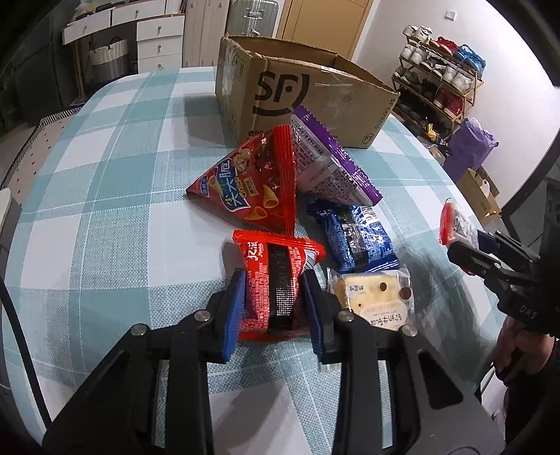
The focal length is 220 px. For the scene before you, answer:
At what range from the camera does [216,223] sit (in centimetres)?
16.7

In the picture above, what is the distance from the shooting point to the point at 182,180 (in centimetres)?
18.5

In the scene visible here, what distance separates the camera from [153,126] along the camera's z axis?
228mm

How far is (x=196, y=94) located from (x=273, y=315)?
345mm

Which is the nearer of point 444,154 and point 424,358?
point 424,358

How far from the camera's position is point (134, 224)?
0.149 m

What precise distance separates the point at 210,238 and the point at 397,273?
147 mm

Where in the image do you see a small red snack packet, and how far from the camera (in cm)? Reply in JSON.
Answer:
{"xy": [266, 259], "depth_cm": 12.1}

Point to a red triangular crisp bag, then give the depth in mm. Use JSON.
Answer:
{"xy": [252, 185], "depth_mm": 143}

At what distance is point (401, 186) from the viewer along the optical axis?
10.09 inches

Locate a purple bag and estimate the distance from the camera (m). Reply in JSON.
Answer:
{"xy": [329, 164], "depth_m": 0.149}

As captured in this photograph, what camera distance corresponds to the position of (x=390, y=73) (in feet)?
5.109

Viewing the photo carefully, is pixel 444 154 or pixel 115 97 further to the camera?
pixel 444 154

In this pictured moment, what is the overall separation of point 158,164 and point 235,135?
0.092 metres

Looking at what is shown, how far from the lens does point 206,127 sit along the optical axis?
24.1 cm

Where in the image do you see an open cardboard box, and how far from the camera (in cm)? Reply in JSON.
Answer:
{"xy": [308, 90], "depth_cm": 18.5}

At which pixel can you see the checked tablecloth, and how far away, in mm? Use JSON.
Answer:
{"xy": [105, 209], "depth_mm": 149}

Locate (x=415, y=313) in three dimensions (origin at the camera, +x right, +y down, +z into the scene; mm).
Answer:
(129, 86, 152)

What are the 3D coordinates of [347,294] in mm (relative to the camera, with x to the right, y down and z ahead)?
(46, 48, 126)

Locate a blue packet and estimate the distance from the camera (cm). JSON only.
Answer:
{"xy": [354, 237], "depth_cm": 15.4}

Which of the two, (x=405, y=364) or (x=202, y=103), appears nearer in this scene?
(x=405, y=364)

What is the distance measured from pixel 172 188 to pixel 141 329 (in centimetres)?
14.1

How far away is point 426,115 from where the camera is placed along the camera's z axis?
4.043 ft
